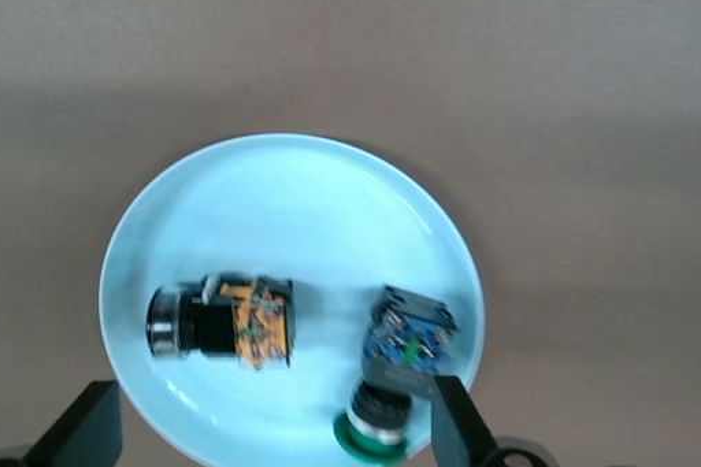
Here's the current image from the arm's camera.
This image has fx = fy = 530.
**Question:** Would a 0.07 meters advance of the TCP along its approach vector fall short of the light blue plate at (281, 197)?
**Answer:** yes

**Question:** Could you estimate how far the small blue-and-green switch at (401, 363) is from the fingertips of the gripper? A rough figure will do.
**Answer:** ~9 centimeters

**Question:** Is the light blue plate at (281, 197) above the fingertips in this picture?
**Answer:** yes

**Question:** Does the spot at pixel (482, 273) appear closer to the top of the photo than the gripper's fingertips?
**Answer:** yes

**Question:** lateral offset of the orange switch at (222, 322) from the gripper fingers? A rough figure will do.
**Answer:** left: 3 centimeters

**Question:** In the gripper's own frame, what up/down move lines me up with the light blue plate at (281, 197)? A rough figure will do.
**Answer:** up: 5 centimeters

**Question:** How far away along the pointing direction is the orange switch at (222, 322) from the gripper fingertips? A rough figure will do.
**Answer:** ~8 centimeters

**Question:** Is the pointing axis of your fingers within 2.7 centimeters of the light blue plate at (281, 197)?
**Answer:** no

